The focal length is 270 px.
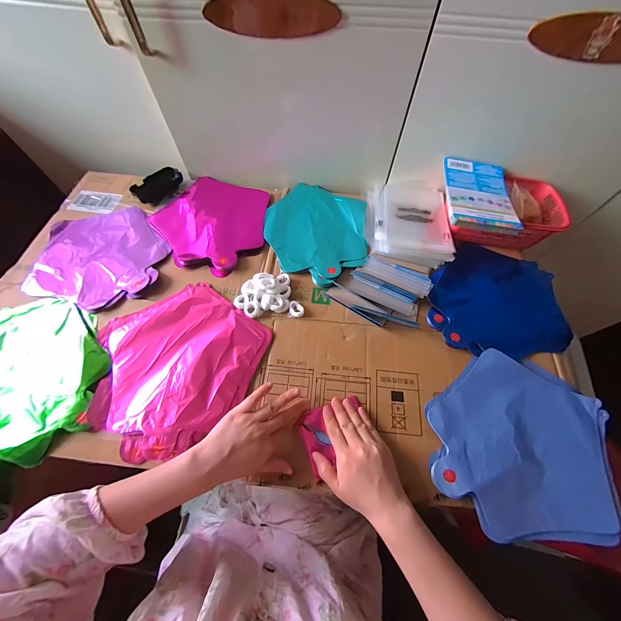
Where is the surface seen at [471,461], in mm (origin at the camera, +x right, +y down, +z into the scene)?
(218, 206, 370)

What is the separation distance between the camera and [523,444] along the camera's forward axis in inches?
15.26

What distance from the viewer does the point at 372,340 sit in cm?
45.9

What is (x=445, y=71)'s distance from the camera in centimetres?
52.9

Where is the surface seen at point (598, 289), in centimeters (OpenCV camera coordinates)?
(100.0, -7.2, 94.8)

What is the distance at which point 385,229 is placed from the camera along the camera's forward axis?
1.750 ft

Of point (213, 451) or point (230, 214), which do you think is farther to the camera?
point (230, 214)

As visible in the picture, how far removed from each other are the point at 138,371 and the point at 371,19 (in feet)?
2.392

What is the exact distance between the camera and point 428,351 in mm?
453

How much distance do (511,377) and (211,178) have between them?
0.731 metres

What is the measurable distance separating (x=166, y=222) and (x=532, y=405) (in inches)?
29.08

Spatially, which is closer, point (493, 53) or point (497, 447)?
point (497, 447)

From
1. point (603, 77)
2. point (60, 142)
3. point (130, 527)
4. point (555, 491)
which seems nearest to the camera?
point (130, 527)

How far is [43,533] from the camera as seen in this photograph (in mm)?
261

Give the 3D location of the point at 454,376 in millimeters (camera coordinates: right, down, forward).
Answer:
(228, 104, 432)

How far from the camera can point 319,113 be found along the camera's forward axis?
0.590 meters

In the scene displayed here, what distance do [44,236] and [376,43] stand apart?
762 millimetres

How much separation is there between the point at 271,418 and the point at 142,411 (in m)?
0.195

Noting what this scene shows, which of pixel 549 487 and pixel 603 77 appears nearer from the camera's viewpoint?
pixel 549 487

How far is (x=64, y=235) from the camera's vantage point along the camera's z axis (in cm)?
55.7

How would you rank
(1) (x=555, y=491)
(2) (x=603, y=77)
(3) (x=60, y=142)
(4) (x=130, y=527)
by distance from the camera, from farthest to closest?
1. (3) (x=60, y=142)
2. (2) (x=603, y=77)
3. (1) (x=555, y=491)
4. (4) (x=130, y=527)

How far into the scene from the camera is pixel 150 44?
17.03 inches

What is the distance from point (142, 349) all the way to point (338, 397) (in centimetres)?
32.8
